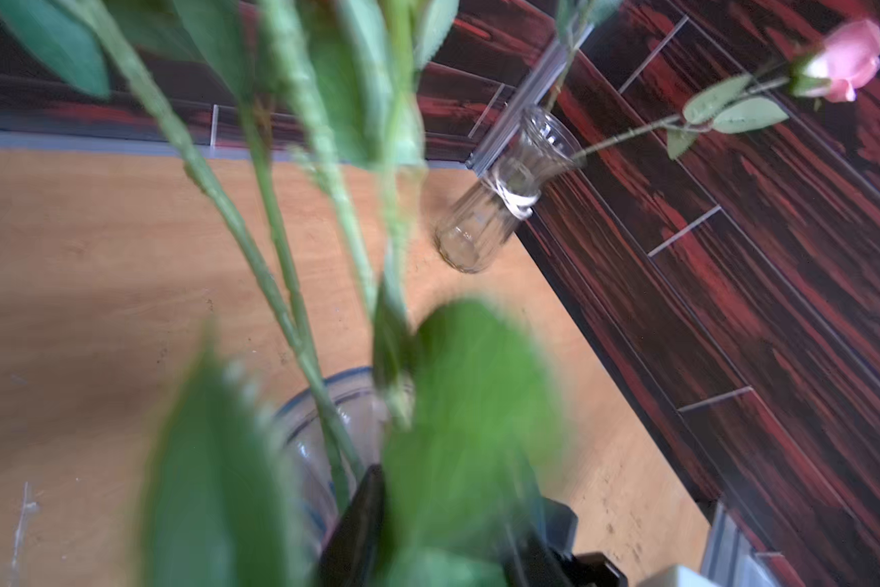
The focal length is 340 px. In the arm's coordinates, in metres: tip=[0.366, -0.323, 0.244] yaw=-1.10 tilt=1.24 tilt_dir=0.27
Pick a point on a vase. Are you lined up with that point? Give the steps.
Vase: pixel (478, 225)
Where the gripper would land if lowered straight down: (267, 554)
Offset right in the picture ≈ 0.160 m
Offset up in the picture ≈ 0.341 m
Picture right, in the arm's axes = (cos(yaw), sin(yaw)) = (cos(-1.10), sin(-1.10)) = (0.454, -0.891)
Picture up, in the arm's axes = (-sin(yaw), cos(yaw)) = (0.891, 0.454)
Move = offset right × picture right + offset up × picture up = 0.160 × (0.454, -0.891) + 0.341 × (0.891, 0.454) = (0.376, 0.012) m
Target = tip + move = (0.366, -0.323) + (0.376, 0.012) = (0.742, -0.311) m
Distance to move = √(0.376² + 0.012²) = 0.376 m
Lined up (within 0.02 m)? 0.376 ≥ 0.02, so no
